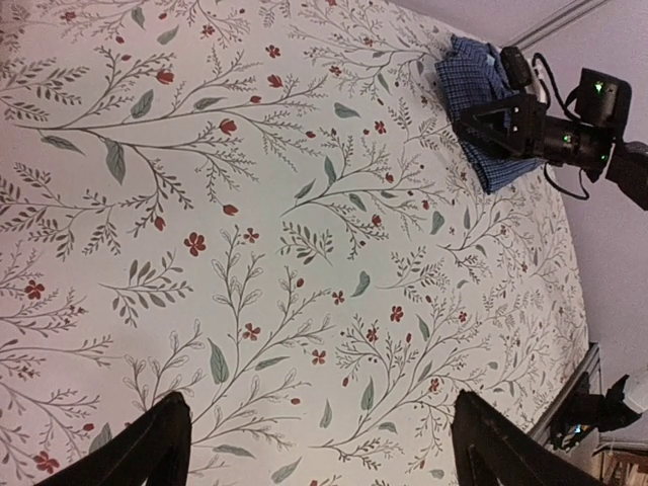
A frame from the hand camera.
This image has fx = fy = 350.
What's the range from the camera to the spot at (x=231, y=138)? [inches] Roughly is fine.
11 in.
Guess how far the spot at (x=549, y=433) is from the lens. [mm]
447 mm.
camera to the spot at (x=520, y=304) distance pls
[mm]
444 mm.
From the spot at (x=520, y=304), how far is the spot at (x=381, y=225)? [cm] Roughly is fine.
28 cm.
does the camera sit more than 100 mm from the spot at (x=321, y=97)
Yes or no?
Yes.
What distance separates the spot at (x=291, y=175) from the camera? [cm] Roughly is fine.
30 cm.
